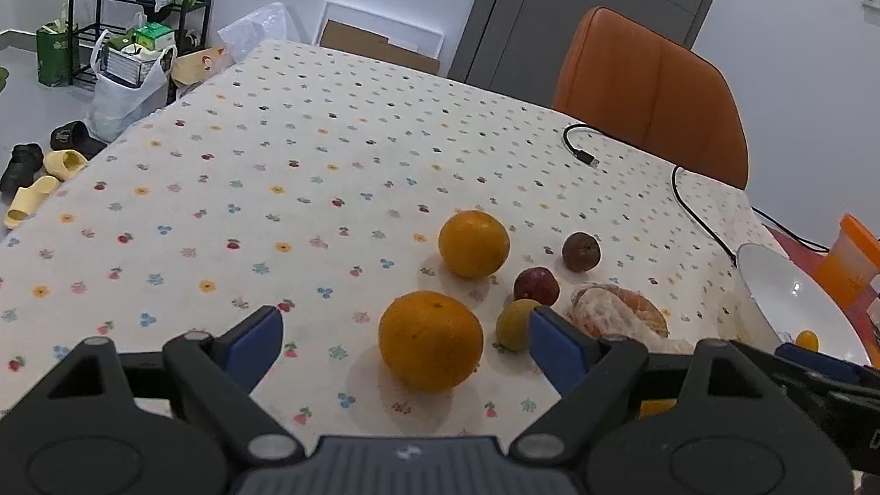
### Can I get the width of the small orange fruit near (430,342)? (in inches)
1.7 inches

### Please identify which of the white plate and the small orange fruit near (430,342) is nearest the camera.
The small orange fruit

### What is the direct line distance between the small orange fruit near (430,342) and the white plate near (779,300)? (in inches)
15.1 inches

